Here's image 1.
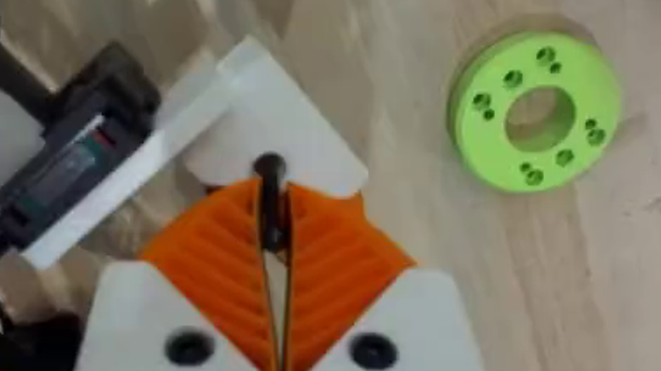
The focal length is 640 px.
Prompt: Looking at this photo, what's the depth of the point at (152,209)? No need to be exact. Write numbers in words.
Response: thirty-six centimetres

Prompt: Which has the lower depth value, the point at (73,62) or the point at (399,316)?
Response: the point at (399,316)

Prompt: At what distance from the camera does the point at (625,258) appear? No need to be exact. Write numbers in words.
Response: forty-one centimetres

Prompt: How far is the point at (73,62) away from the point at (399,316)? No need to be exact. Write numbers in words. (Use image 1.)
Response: twenty-six centimetres

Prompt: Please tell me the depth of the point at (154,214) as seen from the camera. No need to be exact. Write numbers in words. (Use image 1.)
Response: thirty-six centimetres

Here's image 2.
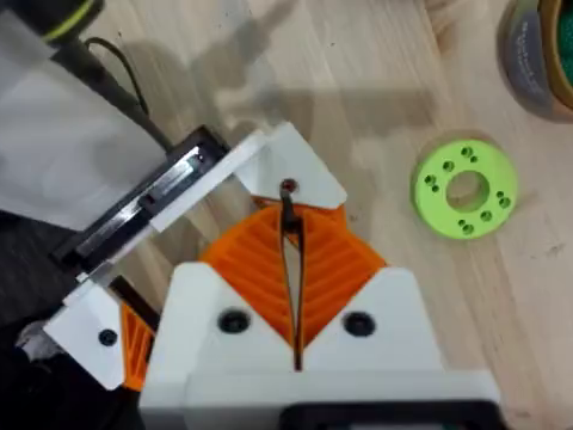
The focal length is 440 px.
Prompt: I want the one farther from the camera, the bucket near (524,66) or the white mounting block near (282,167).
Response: the bucket

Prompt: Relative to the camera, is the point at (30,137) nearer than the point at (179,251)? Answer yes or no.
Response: yes

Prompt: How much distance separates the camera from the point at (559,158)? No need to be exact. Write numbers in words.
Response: thirty-seven centimetres

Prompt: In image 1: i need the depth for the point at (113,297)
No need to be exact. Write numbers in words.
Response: thirteen centimetres

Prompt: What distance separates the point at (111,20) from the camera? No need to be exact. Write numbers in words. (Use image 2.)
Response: thirty-six centimetres

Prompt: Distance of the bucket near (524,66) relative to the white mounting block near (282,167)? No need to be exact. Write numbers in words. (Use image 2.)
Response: twenty-one centimetres

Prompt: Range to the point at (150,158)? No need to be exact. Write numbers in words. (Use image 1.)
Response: sixteen centimetres

